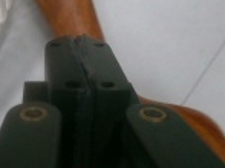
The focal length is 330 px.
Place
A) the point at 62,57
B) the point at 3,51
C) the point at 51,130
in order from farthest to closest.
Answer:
the point at 3,51
the point at 62,57
the point at 51,130

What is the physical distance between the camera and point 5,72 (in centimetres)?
15.3

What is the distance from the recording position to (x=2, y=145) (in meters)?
0.07

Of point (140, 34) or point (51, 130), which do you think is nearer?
point (51, 130)

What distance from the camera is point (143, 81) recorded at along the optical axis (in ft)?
0.56

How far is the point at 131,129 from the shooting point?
0.08m

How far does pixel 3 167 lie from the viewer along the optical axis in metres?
0.06

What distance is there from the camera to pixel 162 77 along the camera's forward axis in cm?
17.5

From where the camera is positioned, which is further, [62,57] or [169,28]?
[169,28]

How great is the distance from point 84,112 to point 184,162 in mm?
29

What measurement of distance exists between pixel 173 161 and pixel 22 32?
115 millimetres

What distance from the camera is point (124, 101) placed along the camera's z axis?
87 millimetres

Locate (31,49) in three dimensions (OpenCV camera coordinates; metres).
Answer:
(-0.040, -0.017, 0.159)

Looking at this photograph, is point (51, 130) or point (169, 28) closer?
point (51, 130)

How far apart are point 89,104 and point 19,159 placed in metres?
0.03

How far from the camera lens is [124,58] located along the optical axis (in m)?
0.17

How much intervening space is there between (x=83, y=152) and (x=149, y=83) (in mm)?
90

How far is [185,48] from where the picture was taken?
0.18 meters

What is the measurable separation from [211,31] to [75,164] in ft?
0.41

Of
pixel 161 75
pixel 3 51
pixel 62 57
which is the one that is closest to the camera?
pixel 62 57

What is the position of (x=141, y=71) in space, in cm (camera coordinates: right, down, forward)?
(1.4, -0.6, 17.2)

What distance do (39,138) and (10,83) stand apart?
91mm

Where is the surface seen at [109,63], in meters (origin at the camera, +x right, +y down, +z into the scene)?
(-0.001, -0.006, 0.100)
